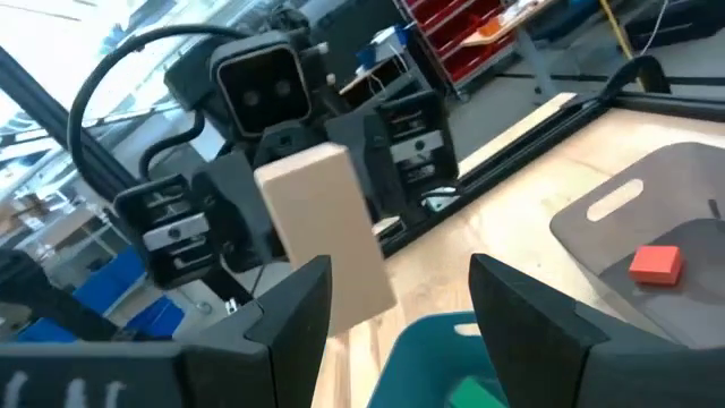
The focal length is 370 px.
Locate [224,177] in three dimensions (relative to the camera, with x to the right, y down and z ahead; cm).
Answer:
(-6.8, -1.4, 17.8)

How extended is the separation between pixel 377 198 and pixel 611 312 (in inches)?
10.03

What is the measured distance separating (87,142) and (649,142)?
2.561ft

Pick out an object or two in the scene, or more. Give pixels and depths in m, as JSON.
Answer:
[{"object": "bar", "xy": [326, 236], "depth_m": 0.122}]

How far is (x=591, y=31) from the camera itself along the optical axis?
2.682 m

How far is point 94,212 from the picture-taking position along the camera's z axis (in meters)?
3.353

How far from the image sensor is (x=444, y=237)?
0.580 meters

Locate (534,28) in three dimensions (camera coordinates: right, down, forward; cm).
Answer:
(118.7, -124.2, 254.8)

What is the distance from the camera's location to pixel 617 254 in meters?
0.345

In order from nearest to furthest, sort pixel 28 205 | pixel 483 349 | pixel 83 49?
pixel 483 349
pixel 28 205
pixel 83 49

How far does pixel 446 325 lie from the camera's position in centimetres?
33.0

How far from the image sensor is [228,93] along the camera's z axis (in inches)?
8.05

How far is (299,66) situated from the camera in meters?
0.209

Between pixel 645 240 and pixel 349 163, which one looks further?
pixel 645 240

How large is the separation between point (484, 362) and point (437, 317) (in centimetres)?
5.6

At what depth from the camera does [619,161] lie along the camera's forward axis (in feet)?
1.518

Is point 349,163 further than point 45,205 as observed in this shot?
No

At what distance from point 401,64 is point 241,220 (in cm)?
366.9
